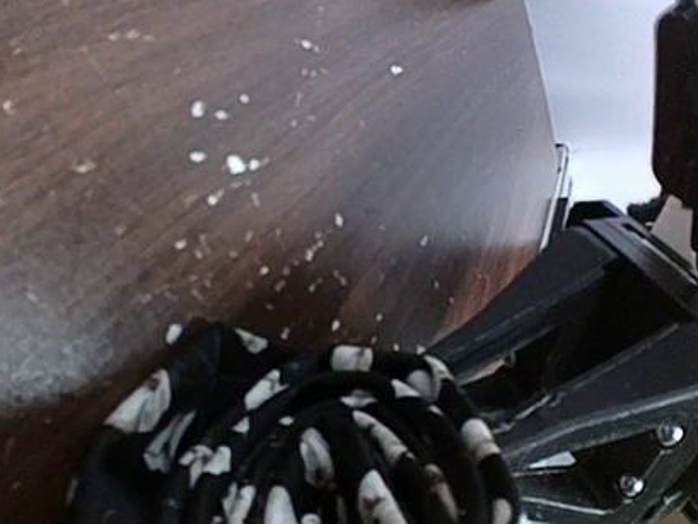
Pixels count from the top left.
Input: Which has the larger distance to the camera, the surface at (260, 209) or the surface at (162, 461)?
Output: The surface at (260, 209).
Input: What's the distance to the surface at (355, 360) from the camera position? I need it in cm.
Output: 10.4 cm.
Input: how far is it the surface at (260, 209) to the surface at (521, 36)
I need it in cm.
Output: 39.9 cm.
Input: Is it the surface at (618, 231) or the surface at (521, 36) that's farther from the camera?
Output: The surface at (521, 36).
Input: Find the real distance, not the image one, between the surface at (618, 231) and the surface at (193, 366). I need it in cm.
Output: 13.0 cm.
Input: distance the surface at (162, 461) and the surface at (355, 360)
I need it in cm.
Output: 3.9 cm.
